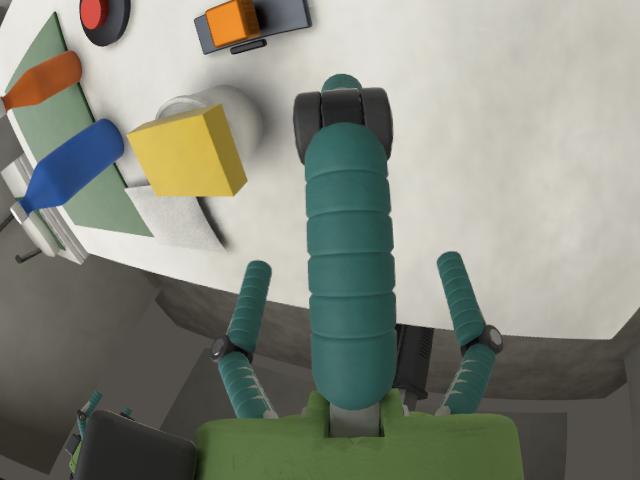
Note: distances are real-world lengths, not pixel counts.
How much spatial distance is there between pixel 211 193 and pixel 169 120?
9.0 centimetres

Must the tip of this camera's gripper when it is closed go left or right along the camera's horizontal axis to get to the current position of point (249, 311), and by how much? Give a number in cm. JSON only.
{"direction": "left", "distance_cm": 4.6}

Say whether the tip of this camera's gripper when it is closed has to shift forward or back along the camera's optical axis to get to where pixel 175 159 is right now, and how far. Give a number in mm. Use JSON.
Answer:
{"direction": "forward", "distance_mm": 146}

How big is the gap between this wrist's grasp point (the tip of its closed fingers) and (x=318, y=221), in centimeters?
9.0

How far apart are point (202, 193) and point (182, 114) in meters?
0.088

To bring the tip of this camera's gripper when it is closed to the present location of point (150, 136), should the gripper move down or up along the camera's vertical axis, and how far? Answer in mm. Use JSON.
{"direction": "up", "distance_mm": 101}

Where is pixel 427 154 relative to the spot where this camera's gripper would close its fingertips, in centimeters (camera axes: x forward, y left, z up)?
(17.2, -10.4, 8.5)

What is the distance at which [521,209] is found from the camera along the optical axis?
30.1 centimetres

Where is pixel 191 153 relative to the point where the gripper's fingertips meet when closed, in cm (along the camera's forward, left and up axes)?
(13.3, 14.1, 7.6)

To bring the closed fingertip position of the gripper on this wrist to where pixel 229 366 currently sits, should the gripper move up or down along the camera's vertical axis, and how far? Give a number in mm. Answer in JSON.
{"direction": "down", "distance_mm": 61}

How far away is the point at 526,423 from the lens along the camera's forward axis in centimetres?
252.0

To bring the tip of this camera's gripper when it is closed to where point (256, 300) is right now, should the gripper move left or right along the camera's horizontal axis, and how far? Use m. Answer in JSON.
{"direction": "left", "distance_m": 0.044}

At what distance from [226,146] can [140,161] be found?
0.127 metres

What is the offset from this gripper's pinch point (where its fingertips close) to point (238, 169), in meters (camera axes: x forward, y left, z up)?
(0.158, 0.097, 0.063)

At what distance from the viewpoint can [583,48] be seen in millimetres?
156

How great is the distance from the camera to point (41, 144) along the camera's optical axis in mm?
552

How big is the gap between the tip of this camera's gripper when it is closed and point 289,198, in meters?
0.295

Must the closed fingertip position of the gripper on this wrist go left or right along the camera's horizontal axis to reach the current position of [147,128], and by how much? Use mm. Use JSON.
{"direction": "left", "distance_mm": 195}

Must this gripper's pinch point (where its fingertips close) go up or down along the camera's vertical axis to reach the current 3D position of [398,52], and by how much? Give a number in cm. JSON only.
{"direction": "up", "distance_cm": 17.1}

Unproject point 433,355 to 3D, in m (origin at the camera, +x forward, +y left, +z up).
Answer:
(2.213, -0.943, -0.960)
